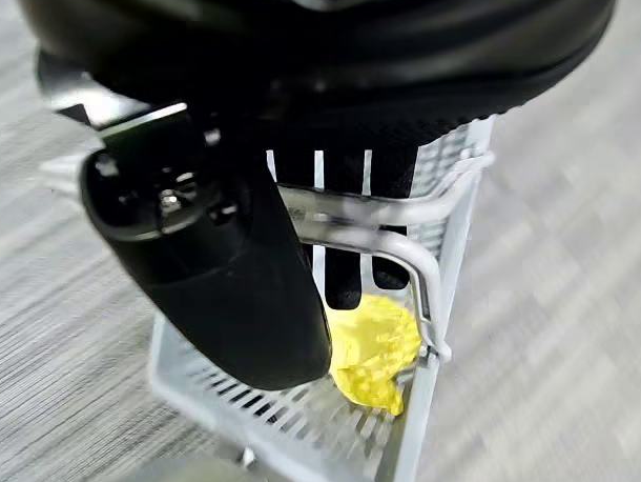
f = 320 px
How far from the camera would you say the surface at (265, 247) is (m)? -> 0.063 meters
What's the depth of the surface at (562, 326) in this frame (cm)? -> 66.4 centimeters
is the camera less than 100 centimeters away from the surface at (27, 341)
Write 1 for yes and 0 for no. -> 1
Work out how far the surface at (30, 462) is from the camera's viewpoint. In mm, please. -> 504 millimeters
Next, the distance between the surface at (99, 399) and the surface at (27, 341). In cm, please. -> 16.4 centimeters
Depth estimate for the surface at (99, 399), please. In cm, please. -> 54.0 centimeters
